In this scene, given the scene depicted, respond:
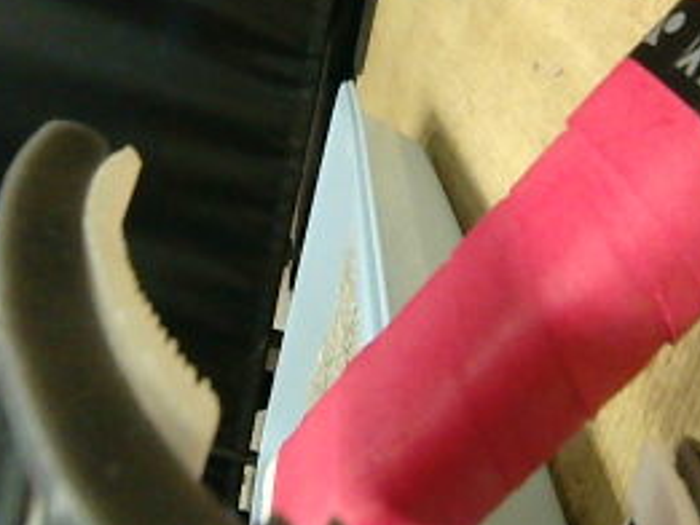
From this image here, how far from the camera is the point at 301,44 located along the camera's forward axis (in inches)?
28.60

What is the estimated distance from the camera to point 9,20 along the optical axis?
659 mm

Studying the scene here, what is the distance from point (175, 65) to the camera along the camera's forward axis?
70.6 cm

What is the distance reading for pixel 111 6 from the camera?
26.64 inches

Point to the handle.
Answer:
[567,309]

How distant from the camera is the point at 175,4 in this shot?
2.263 ft

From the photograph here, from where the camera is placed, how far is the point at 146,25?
68.9 cm
